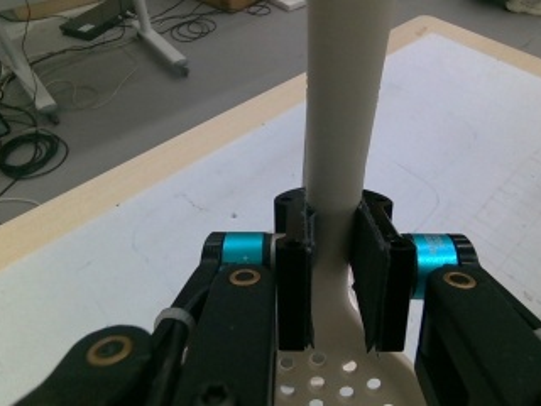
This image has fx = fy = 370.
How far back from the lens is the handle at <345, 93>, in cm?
8.0 cm

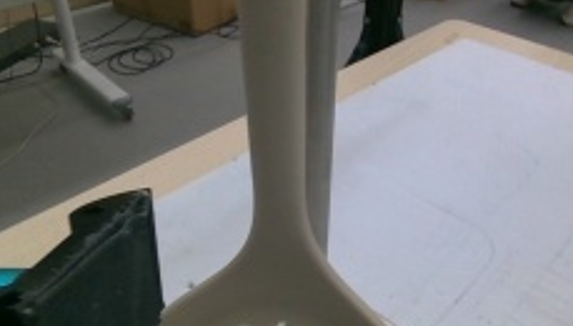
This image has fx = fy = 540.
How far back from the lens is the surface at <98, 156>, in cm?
160.3 cm

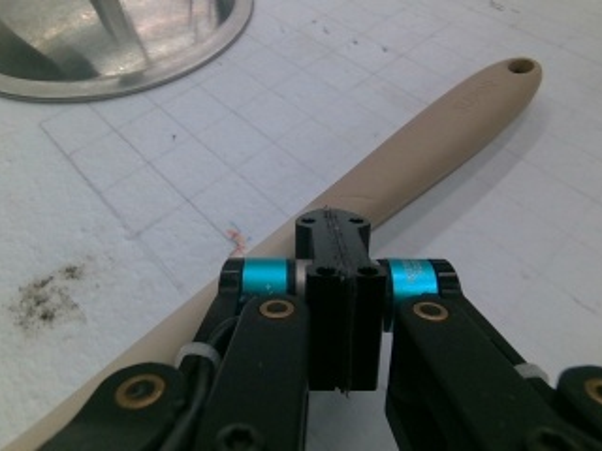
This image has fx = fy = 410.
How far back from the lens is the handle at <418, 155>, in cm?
13.1 cm

